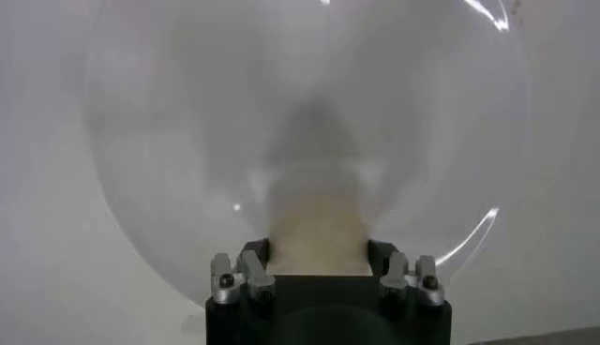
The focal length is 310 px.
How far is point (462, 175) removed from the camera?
0.26m

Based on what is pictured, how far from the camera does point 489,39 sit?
236 millimetres

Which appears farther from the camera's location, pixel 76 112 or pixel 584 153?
pixel 584 153

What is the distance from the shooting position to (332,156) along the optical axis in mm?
241

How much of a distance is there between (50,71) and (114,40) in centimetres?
5.9

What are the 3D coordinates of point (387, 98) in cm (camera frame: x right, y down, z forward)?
(6.5, -5.8, 23.8)

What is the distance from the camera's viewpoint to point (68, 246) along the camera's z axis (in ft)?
0.78

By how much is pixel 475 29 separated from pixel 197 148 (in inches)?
9.12

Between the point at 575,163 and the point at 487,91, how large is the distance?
107 mm

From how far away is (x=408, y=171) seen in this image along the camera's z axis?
0.825 feet

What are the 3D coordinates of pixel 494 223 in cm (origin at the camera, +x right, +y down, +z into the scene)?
(16.7, 4.3, 26.6)

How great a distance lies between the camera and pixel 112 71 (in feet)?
0.71

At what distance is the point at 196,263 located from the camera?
0.25 meters

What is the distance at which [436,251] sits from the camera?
26.5 cm

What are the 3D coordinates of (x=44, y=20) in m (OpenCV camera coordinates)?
(-0.186, -0.110, 0.219)

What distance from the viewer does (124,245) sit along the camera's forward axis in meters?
0.24

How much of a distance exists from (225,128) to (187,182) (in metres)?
0.05

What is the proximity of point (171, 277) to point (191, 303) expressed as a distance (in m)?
0.03

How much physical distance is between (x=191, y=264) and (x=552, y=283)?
1.046ft
